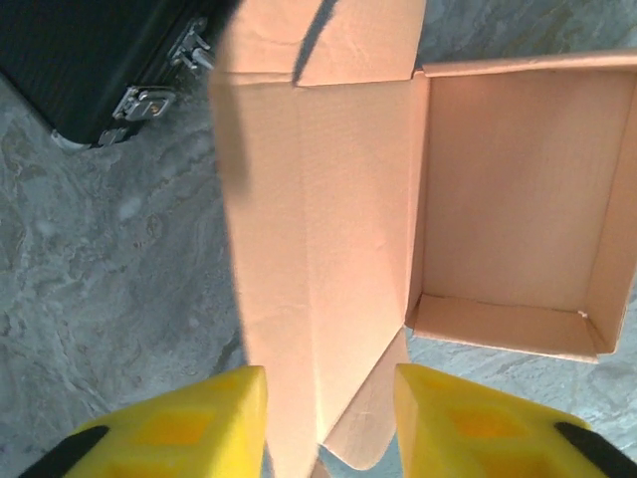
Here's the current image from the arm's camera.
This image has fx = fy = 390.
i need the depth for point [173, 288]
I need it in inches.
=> Close to 13.6 in.
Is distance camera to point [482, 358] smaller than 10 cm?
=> Nope.
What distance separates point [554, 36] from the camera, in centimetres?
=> The depth is 19.7 cm.
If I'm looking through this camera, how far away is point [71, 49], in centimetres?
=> Point [71, 49] sits about 21.3 cm away.
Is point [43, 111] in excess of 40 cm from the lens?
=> Nope.
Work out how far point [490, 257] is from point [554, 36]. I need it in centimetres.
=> Straight line: 12.6 cm.
